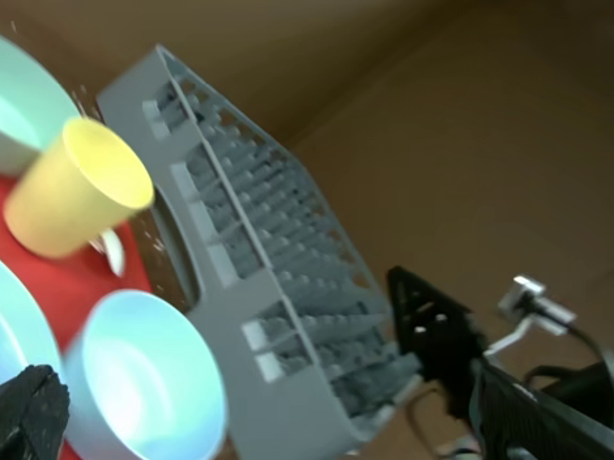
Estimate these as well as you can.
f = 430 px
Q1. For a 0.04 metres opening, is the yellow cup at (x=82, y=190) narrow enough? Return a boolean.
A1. False

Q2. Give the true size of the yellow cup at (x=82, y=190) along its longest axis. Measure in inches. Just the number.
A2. 3.9

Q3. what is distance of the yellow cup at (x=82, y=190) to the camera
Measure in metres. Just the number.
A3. 0.260

